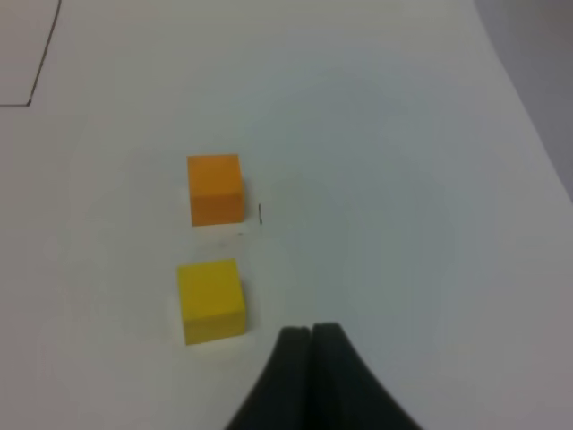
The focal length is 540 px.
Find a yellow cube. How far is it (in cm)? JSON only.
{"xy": [209, 286], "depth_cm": 36.6}
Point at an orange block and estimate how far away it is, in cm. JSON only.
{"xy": [216, 181], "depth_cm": 42.0}
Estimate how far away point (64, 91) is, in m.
0.525
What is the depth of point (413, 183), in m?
0.504
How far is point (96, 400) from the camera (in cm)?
35.1
